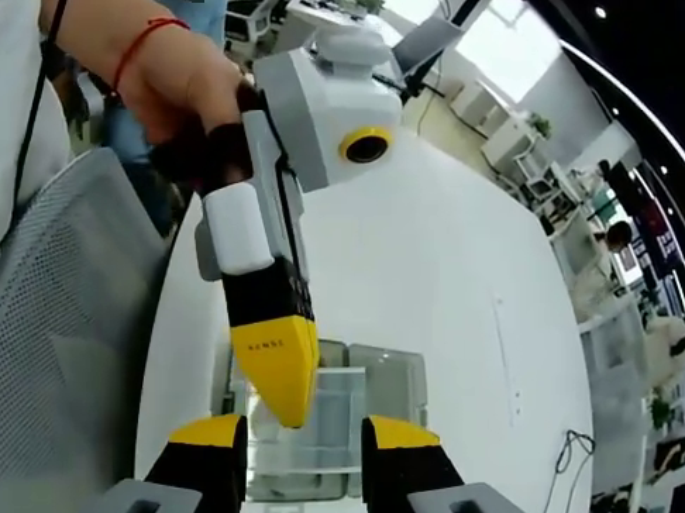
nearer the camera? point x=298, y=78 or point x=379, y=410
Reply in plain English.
Point x=298, y=78 is closer to the camera.
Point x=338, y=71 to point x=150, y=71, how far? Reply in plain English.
It comes to 3.9 inches.
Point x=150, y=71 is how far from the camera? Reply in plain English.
Approximately 4.3 inches.
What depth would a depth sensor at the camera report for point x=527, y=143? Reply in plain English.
Its depth is about 116.5 inches.
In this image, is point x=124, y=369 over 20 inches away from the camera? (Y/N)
N
